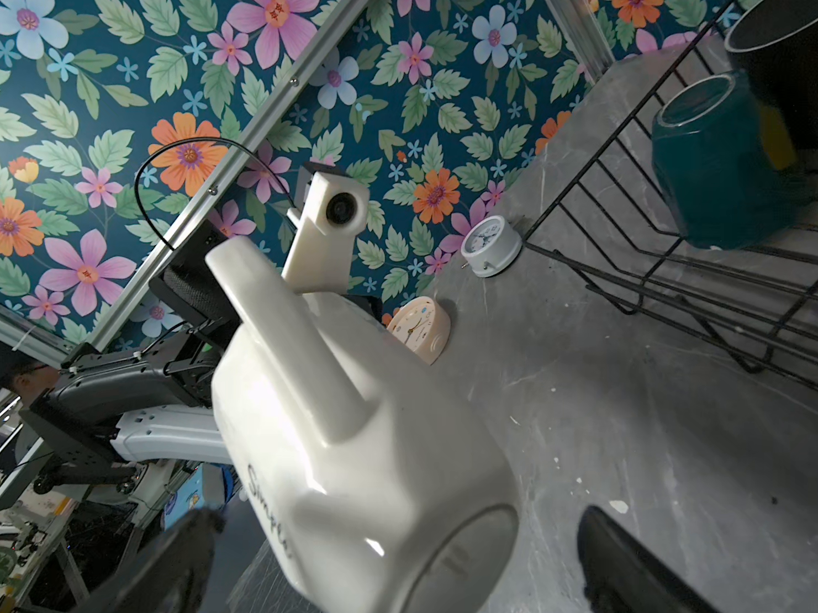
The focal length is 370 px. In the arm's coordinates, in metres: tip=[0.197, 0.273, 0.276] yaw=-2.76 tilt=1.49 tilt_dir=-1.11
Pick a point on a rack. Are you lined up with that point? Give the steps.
Rack: pixel (791, 302)
Where the gripper would land if it went straight down: (386, 523)
Offset right in the picture ≈ 0.187 m
Offset up in the picture ≈ 0.185 m
Picture right, in the arm's axes = (cos(yaw), sin(yaw)) = (cos(-2.76), sin(-2.76)) = (-0.928, -0.372)
Picture up, in the arm's axes = (-sin(yaw), cos(yaw)) = (0.372, -0.928)
Move = offset right × picture right + offset up × picture up = 0.187 × (-0.928, -0.372) + 0.185 × (0.372, -0.928) = (-0.105, -0.241) m
Target = tip + move = (0.197, 0.273) + (-0.105, -0.241) = (0.092, 0.032) m
Length of the move = √((-0.105)² + (-0.241)²) = 0.263 m
Lined up (within 0.02 m)? 0.263 ≥ 0.02, so no
